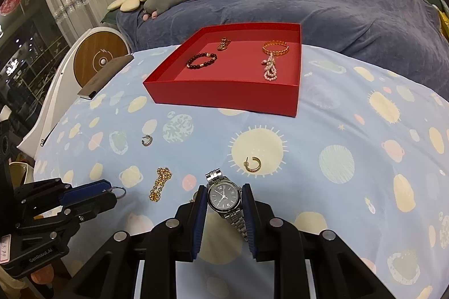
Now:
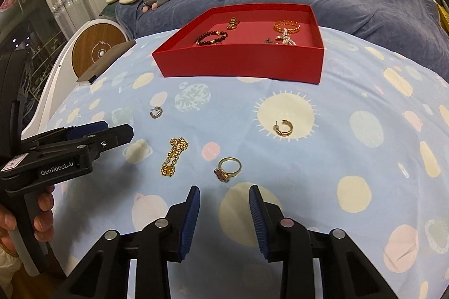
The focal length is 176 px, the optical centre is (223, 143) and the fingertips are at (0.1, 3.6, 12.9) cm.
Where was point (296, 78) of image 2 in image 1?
[273, 111]
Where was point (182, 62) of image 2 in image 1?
[170, 93]
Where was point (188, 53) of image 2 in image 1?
[175, 85]
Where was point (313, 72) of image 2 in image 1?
[289, 106]
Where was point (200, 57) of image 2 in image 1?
[187, 89]
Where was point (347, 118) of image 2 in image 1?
[318, 153]
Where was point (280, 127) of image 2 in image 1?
[250, 164]
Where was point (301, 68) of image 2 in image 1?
[278, 102]
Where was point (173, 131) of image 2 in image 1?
[160, 160]
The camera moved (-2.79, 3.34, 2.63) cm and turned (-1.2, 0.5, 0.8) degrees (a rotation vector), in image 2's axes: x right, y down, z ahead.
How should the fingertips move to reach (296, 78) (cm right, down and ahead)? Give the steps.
In image 1: (273, 111)
Lens distortion: too large to triangulate
Estimated depth ≈ 19.1 cm
Right of the camera ≈ 8.8 cm
Down from the camera ≈ -8.0 cm
Offset = (right, down, depth) - fingertips = (8.8, -8.0, 19.1) - (0.1, 3.6, 12.9) = (8.7, -11.6, 6.2) cm
If I closed now, would that point be between the fingertips? no
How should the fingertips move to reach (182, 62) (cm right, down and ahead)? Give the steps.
In image 1: (170, 93)
Lens distortion: too large to triangulate
Estimated depth ≈ 22.9 cm
Right of the camera ≈ -5.9 cm
Down from the camera ≈ -11.6 cm
Offset = (right, down, depth) - fingertips = (-5.9, -11.6, 22.9) - (0.1, 3.6, 12.9) = (-6.0, -15.2, 10.0) cm
If I closed now, would that point be between the fingertips? no
